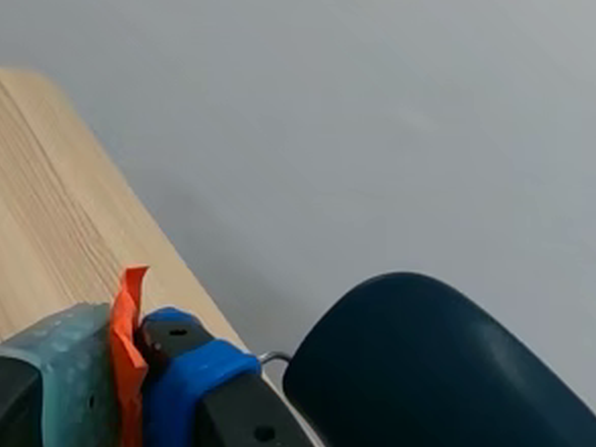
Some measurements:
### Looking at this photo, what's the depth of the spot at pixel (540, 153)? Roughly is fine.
1148 mm, roughly.

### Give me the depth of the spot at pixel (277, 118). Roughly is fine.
1198 mm, roughly.

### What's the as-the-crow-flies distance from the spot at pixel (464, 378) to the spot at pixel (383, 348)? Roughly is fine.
Around 86 mm, point to point.

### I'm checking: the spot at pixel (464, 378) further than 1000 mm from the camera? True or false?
False

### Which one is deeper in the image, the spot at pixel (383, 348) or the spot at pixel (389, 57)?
The spot at pixel (389, 57) lies farther out.

